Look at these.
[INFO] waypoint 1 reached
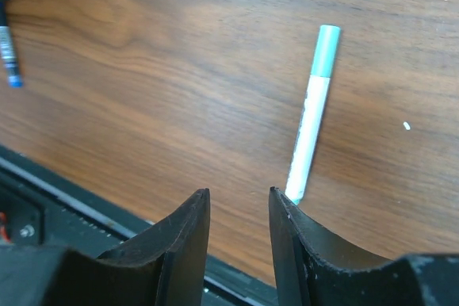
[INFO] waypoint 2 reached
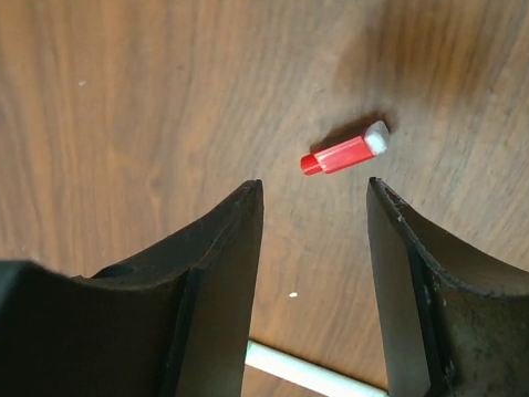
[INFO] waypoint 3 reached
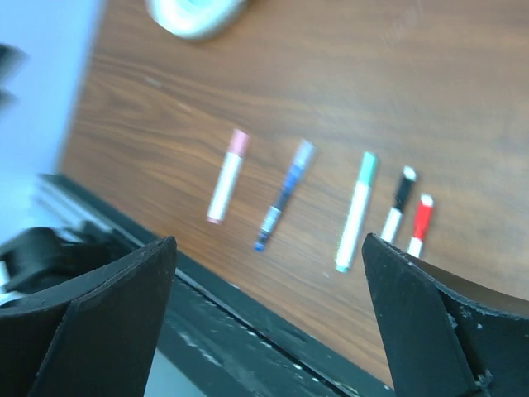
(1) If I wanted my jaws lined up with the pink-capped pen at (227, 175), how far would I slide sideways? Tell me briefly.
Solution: Close to 5.5cm left.
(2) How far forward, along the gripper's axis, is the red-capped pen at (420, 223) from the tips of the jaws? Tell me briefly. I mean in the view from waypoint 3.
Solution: Approximately 9.3cm.
